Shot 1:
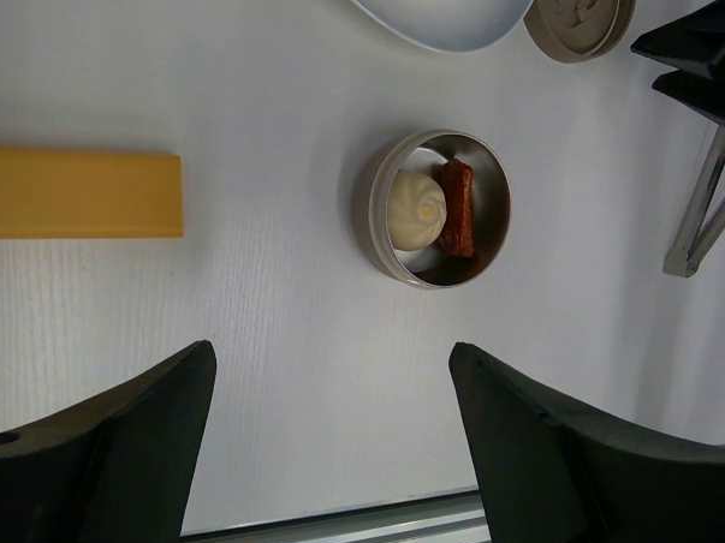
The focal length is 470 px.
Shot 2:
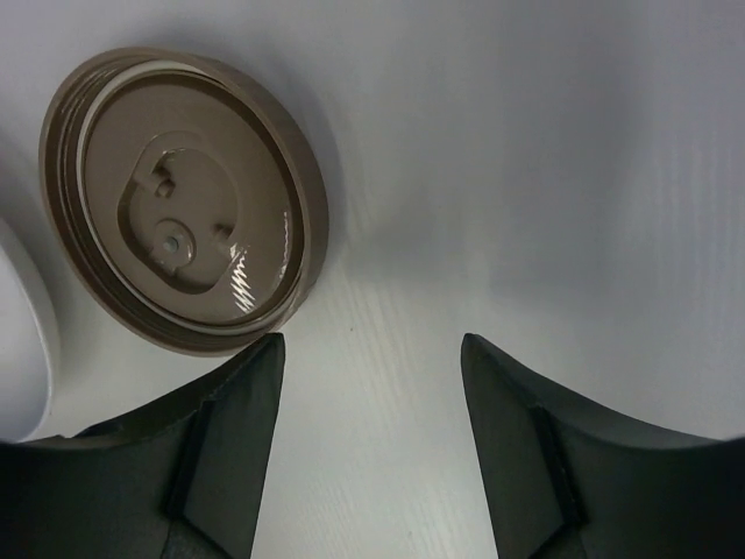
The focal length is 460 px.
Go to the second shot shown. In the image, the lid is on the left.
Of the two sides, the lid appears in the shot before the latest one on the right.
